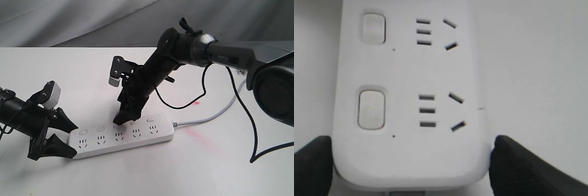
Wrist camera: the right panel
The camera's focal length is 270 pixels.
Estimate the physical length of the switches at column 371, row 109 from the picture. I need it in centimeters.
1.6 centimeters.
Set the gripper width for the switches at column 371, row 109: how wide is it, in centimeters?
1.0 centimeters.
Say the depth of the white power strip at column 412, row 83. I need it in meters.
0.114 meters.
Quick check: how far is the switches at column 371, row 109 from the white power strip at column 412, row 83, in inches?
0.8 inches.
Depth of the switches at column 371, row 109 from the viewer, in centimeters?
10.8 centimeters.
